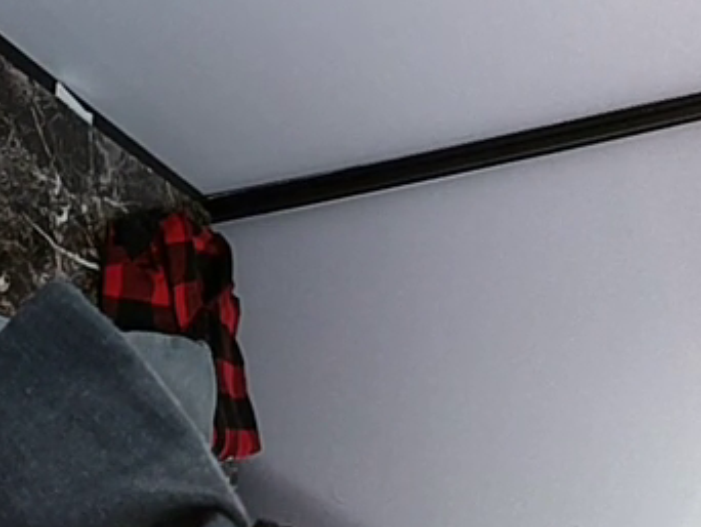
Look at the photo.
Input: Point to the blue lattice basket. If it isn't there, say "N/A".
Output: N/A
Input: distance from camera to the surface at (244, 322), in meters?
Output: 0.937
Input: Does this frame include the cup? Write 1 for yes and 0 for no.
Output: 0
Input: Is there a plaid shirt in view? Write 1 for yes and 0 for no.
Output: 1
